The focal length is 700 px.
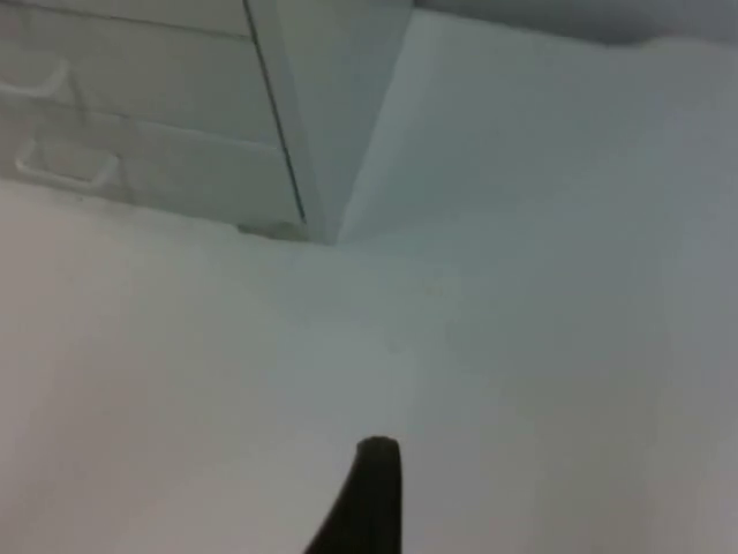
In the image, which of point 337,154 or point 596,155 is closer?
point 337,154

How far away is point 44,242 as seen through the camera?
514mm

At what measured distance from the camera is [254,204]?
1.566ft

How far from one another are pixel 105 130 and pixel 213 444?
0.21 m

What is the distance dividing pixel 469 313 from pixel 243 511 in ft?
0.61

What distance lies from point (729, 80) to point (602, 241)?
0.616 ft

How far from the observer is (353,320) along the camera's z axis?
464 millimetres

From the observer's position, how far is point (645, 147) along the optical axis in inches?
20.45

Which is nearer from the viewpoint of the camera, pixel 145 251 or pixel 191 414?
pixel 191 414

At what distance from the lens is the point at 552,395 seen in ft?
1.40

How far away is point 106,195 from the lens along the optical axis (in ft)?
1.72

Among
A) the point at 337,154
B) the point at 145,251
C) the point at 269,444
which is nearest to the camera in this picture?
the point at 269,444

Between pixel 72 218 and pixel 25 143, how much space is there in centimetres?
6.1

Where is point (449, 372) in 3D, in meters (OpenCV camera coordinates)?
(0.051, 0.047, 0.440)

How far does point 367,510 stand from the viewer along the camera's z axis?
0.09 metres

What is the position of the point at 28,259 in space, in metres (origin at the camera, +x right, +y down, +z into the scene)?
(-0.243, -0.027, 0.507)

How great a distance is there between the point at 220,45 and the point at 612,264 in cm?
28.3

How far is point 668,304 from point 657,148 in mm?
132

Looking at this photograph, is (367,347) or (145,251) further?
(145,251)

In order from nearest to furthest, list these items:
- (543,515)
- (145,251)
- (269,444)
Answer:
(543,515) → (269,444) → (145,251)

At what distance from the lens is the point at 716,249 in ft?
1.55

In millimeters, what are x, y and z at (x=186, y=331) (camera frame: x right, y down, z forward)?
(-121, 23, 468)

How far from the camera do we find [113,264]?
500mm
